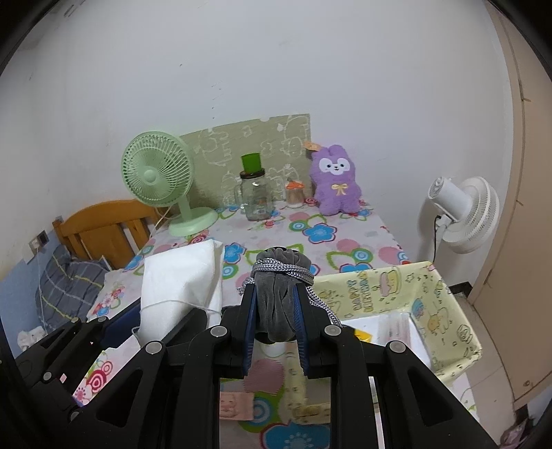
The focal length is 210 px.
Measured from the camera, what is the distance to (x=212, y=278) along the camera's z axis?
0.457 ft

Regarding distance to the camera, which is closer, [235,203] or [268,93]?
[268,93]

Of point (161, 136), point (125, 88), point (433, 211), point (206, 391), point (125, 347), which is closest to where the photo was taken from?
point (206, 391)

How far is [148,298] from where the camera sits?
0.12m

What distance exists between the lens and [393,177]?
0.65 m

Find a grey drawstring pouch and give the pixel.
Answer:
[278, 294]

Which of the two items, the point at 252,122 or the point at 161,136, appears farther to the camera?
the point at 252,122

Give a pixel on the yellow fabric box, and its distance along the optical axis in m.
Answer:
(449, 311), 0.169 m

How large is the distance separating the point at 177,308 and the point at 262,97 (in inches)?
25.23

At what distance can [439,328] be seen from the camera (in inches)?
7.09

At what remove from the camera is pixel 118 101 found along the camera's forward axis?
518 millimetres

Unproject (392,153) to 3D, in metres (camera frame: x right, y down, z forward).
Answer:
(0.405, -0.286, 0.612)

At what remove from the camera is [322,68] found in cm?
48.8

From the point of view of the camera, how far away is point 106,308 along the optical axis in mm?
356

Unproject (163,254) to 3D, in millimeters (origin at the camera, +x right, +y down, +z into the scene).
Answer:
(-81, 13, 140)

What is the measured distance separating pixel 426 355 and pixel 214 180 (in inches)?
29.06

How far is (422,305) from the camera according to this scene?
0.23 m

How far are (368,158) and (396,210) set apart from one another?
0.24 metres

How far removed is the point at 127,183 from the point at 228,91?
1.343 feet
